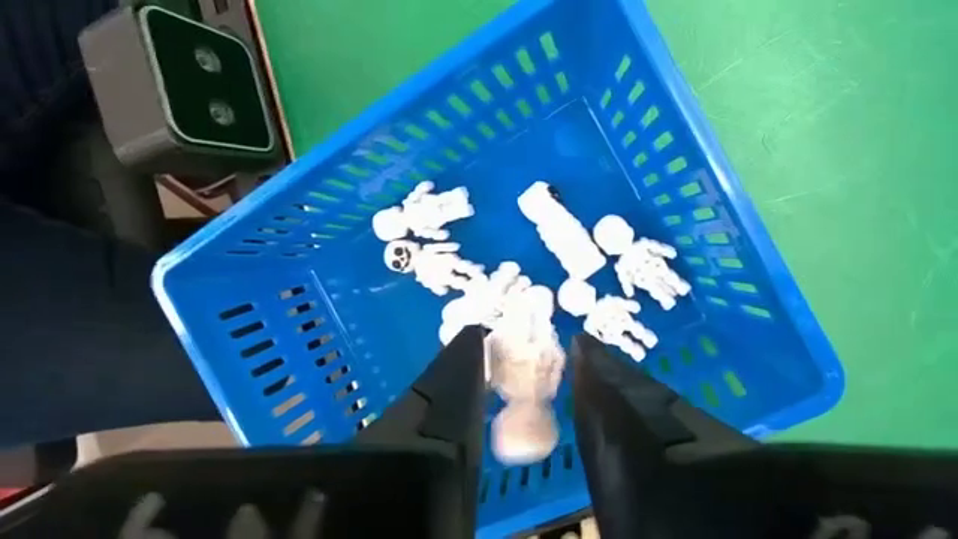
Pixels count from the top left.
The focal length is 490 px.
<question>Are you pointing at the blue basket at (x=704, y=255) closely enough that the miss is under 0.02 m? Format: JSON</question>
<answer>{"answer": false}</answer>
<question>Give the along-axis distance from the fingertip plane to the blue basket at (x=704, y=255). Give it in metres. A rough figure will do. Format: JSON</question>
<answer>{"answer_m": 0.04}</answer>
